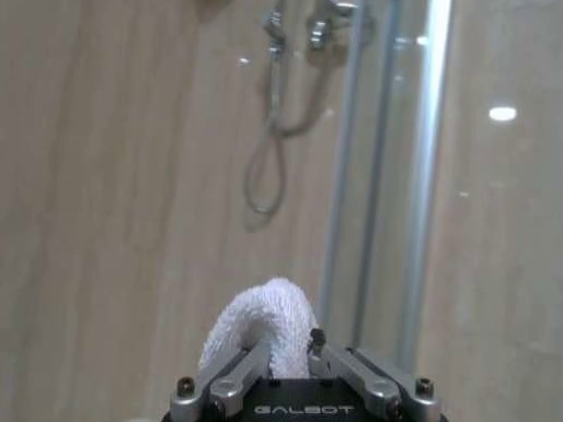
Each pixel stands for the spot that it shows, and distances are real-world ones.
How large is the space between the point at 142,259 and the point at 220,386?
3.656 ft

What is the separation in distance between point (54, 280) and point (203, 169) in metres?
0.500

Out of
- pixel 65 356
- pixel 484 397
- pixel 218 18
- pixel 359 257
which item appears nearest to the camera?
pixel 359 257

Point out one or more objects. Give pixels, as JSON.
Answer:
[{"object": "towel", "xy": [261, 324]}]

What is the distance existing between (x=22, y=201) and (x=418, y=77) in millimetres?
1018

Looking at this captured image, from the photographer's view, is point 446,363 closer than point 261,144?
Yes

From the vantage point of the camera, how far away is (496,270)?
78.2 centimetres

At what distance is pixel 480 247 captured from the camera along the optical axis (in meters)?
0.804

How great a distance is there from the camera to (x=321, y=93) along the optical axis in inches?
41.45

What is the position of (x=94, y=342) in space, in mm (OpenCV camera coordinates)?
(-546, 288, 1028)

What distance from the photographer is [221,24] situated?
4.212 feet

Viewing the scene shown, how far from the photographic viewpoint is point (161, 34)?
1190mm

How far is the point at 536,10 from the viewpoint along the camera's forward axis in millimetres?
822

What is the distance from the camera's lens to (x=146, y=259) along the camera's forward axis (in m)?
1.171

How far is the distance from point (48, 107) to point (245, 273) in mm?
617

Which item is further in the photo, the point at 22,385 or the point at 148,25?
the point at 148,25

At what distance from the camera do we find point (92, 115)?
100.4 centimetres

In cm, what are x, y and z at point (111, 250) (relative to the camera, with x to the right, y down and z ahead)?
(-51.1, 8.9, 106.3)
